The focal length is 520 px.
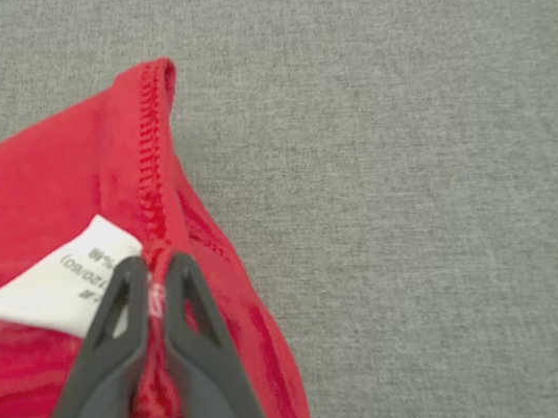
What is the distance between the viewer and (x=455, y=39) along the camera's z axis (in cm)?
21.1

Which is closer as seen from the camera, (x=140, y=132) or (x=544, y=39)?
(x=140, y=132)

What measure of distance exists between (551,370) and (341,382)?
0.055 m

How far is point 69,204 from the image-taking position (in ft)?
0.459

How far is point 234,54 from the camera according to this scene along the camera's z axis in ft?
0.638

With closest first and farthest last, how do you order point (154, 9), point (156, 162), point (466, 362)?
point (156, 162) < point (466, 362) < point (154, 9)

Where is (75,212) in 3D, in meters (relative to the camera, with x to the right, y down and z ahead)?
(-0.057, 0.001, 0.139)

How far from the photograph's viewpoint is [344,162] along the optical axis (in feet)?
0.585

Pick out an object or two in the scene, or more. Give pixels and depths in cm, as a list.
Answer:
- hem (153, 169): 11.8 cm

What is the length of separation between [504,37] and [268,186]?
0.355 ft

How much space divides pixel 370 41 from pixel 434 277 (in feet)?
0.301

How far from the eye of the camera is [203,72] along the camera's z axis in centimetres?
18.9

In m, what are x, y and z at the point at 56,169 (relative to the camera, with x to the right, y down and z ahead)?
(-0.065, -0.012, 0.144)

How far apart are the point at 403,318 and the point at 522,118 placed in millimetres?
84

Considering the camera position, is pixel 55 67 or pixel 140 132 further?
pixel 55 67

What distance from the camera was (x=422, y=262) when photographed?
0.544ft

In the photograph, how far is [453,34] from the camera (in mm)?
212

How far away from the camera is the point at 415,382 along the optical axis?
0.150 metres
